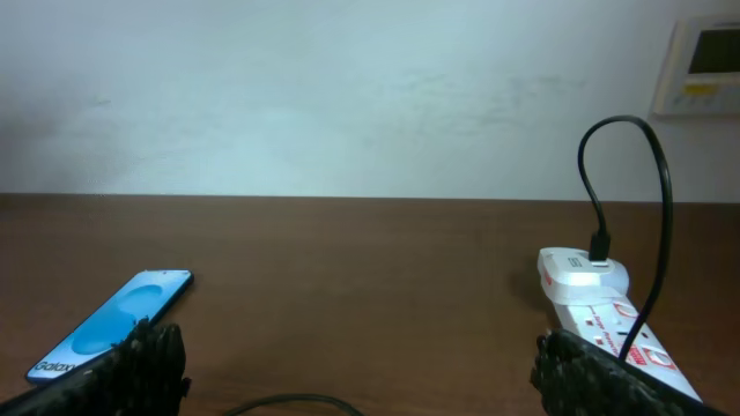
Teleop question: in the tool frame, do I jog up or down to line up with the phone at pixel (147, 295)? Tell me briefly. Go down.
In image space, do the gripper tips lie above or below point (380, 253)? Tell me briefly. In the image, the gripper tips are below point (380, 253).
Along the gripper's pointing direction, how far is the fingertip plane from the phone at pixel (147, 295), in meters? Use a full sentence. Measured along the approach axis, the fingertips are short of the phone at pixel (147, 295) by 0.264 meters.
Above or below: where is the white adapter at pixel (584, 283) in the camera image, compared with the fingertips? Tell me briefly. The white adapter at pixel (584, 283) appears above the fingertips in the camera image.
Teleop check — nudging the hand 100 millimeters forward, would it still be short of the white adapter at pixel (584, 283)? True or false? true
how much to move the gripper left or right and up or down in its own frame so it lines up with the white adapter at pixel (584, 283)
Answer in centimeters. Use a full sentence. The gripper should go 19.5 centimeters to the right and 13.2 centimeters down.
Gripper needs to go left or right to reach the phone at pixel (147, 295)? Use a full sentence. To grasp the phone at pixel (147, 295), the jaws have to slide left.
